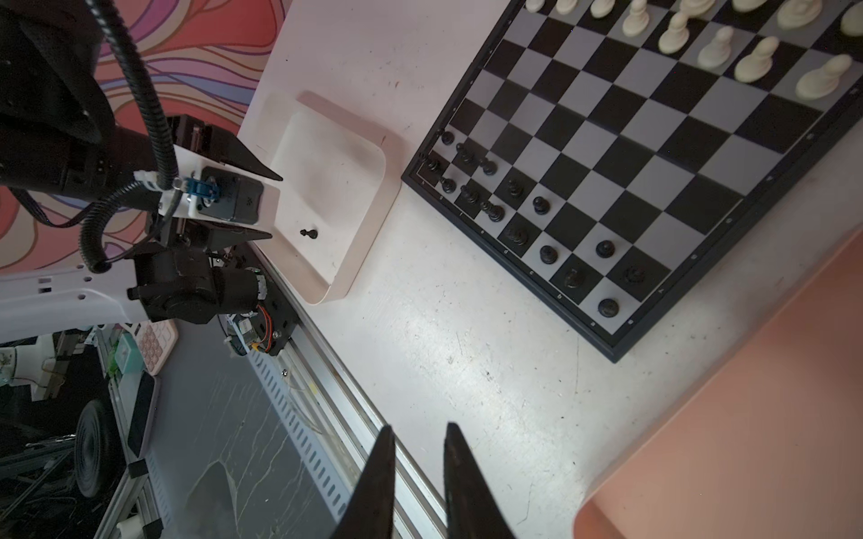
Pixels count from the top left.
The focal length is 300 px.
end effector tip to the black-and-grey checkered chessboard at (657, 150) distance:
24.5 cm
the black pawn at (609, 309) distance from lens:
21.5 cm
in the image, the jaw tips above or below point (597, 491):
above
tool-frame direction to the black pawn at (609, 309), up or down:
down
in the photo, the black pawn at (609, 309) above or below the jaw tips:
above
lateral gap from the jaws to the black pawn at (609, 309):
right by 14.0 cm
